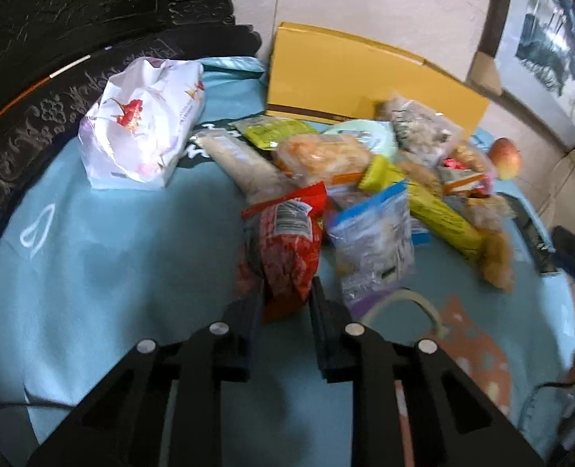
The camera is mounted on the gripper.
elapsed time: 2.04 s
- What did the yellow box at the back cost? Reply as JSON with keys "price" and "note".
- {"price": null, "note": "can't tell the price from a photo"}
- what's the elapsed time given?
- 2.04 s
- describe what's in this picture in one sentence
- A dark gripper reaches over a blue cloth-like surface scattered with packaged items, with a yellow box and a white patterned bag toward the back.
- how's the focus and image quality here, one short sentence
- The image is a bit soft and grainy, with fine details and printed text hard to make out.
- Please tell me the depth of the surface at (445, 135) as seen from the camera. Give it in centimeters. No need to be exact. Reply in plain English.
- Depth: 21 centimetres.
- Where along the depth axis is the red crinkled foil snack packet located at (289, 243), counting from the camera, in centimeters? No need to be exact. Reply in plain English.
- It's 11 centimetres away.
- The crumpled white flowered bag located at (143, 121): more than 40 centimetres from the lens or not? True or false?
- False.
